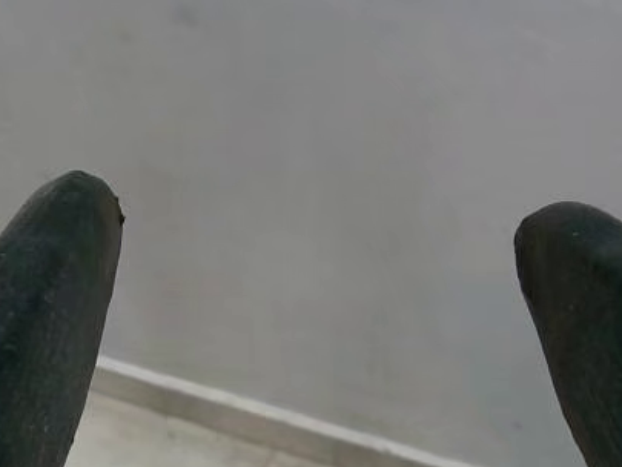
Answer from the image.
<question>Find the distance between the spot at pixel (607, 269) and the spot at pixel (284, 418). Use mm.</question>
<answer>Roughly 850 mm.</answer>
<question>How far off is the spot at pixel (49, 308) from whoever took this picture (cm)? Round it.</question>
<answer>Roughly 7 cm.</answer>
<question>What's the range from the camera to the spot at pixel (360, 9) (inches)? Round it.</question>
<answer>Around 20 in.</answer>
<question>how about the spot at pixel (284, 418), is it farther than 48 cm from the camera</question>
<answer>Yes.</answer>
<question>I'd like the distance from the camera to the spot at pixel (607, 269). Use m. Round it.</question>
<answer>Close to 0.08 m.</answer>
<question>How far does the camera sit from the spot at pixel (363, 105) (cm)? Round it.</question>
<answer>Estimated at 56 cm.</answer>
